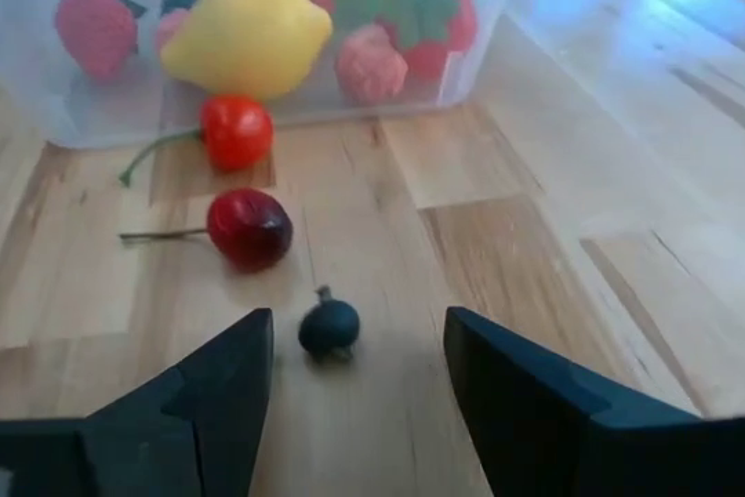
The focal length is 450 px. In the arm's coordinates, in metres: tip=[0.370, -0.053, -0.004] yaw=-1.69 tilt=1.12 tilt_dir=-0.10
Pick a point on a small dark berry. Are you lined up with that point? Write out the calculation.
Small dark berry: at (329, 329)
Spot straight below the gripper: (363, 345)
Offset right in the picture ≈ -0.009 m
Offset up in the picture ≈ 0.001 m
Picture right, in the arm's axes = (cos(yaw), sin(yaw)) = (cos(-1.69), sin(-1.69)) = (-0.119, -0.993)
Picture up, in the arm's axes = (-sin(yaw), cos(yaw)) = (0.993, -0.119)
Move = offset right × picture right + offset up × picture up = -0.009 × (-0.119, -0.993) + 0.001 × (0.993, -0.119) = (0.002, 0.009) m
Goal = tip + move = (0.370, -0.053) + (0.002, 0.009) = (0.372, -0.044) m
Distance to move = √(0.002² + 0.009²) = 0.009 m
Lined up (within 0.02 m)? 0.009 < 0.02, so yes
